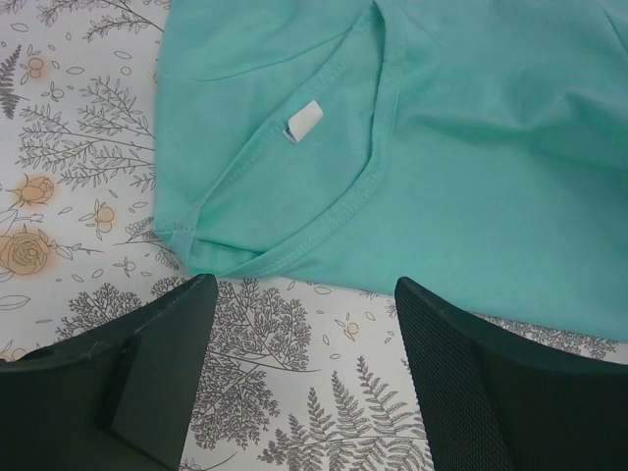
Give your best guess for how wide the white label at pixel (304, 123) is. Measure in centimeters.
1.6 cm.

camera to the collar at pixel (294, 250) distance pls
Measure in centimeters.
25.3 cm.

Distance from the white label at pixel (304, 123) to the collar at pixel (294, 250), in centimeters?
8.8 cm.

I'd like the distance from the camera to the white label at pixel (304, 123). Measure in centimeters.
26.3 cm.

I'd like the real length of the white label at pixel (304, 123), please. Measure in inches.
1.2 in.

